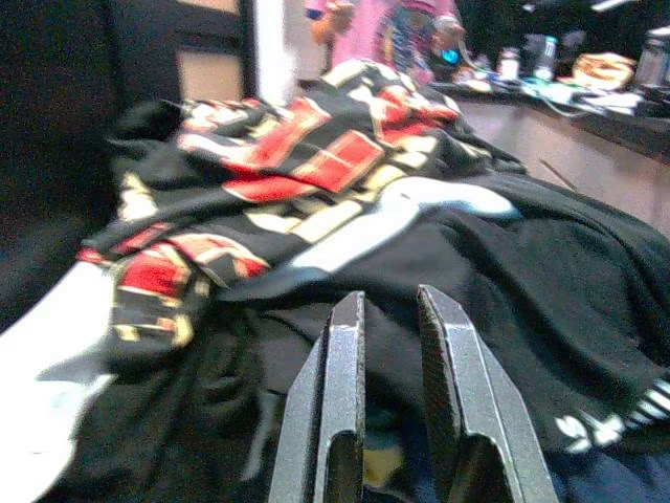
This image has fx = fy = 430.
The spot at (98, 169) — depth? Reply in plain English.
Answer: Maybe 311 mm.
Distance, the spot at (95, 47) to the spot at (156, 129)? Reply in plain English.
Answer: Close to 66 mm.
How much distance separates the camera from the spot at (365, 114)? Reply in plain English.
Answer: It's roughly 225 mm from the lens.
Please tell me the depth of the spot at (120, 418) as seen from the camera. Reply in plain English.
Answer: About 173 mm.
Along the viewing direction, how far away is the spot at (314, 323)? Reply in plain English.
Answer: It's 179 mm away.
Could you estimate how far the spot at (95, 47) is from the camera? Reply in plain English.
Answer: 298 mm from the camera.
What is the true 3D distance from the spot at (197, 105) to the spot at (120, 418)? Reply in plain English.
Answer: About 253 mm.
